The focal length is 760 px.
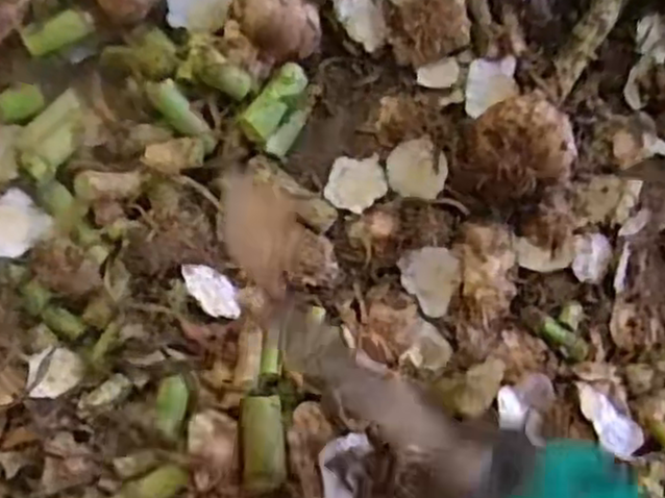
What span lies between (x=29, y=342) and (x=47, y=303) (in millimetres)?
25

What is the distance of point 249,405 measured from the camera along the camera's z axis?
1.464 ft

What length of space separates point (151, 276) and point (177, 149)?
0.08 meters

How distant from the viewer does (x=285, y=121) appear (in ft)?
1.60

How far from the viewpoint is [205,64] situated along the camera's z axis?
460 millimetres

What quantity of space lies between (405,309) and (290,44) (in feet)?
0.59

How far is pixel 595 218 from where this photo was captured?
1.650ft

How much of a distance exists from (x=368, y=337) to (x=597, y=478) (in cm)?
16.7

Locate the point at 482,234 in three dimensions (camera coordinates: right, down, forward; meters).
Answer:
(0.097, -0.009, 0.491)

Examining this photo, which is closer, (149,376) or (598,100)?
(149,376)

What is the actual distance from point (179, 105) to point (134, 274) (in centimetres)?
10.7

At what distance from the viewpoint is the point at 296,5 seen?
467 millimetres

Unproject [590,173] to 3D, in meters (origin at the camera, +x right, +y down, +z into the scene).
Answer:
(0.172, -0.050, 0.509)

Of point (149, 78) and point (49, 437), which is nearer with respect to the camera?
point (49, 437)

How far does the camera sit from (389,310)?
0.47 meters

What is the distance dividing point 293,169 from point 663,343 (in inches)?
10.47

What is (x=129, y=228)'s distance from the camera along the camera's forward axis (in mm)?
461

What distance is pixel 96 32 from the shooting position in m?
0.49

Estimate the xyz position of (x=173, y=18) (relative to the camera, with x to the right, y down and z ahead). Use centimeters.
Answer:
(-9.7, -14.1, 47.3)

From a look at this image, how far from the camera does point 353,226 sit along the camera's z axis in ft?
1.62
